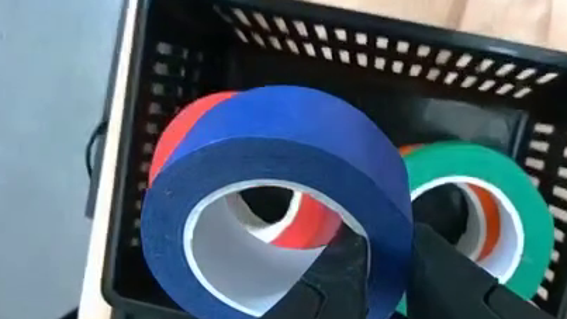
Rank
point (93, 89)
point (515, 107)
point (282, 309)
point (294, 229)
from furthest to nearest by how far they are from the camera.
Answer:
1. point (93, 89)
2. point (515, 107)
3. point (294, 229)
4. point (282, 309)

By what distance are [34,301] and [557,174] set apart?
1429 millimetres

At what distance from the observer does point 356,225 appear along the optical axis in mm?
91

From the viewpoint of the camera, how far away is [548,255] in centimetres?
13.1

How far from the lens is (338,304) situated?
0.219ft

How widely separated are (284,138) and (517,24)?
13.8 cm

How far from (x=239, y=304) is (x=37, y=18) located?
1.28 meters

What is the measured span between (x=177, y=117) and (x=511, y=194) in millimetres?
109

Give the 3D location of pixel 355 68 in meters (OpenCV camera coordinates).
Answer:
(0.029, -0.037, 0.183)

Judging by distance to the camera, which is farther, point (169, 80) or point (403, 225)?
point (169, 80)

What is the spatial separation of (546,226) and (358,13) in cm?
8.7

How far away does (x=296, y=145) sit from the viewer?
0.284 ft

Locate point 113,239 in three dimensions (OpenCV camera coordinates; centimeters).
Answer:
(-5.7, 2.7, 16.1)

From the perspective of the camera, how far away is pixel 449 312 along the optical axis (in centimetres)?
6.8

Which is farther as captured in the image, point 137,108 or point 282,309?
point 137,108

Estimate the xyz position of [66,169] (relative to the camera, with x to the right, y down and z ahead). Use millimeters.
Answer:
(-540, 27, 1230)

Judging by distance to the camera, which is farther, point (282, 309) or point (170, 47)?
point (170, 47)

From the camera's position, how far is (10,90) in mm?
1238

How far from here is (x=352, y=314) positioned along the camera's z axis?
0.211 feet

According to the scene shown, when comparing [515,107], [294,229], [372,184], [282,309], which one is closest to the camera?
[282,309]

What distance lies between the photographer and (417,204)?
0.19m

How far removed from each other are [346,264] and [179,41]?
0.11 metres

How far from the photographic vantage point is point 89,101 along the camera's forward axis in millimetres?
1191
